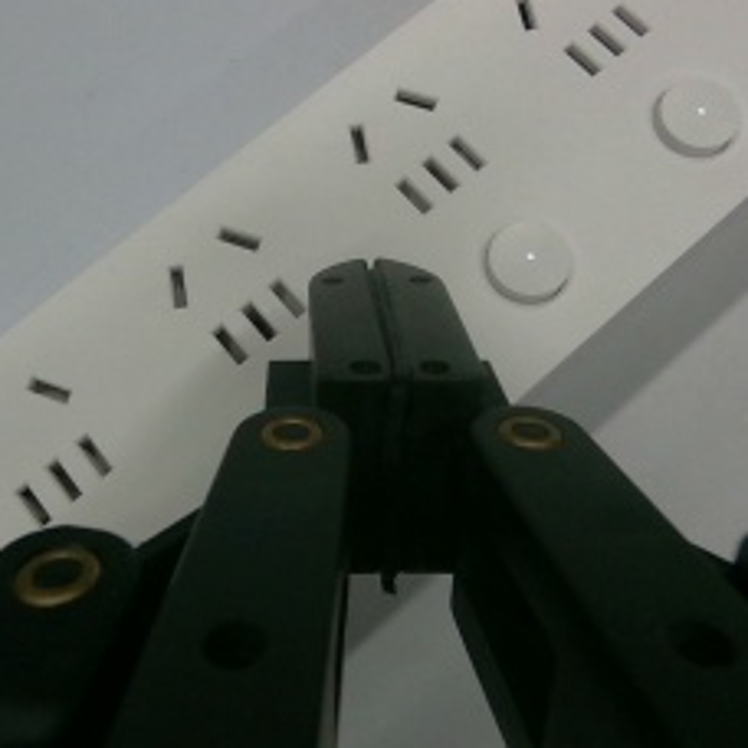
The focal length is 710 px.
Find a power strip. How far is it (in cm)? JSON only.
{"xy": [533, 149], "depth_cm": 12.8}
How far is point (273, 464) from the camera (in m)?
0.07
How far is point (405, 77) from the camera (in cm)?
13.3
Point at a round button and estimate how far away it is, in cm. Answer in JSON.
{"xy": [526, 250], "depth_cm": 12.2}
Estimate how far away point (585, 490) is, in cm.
6.7
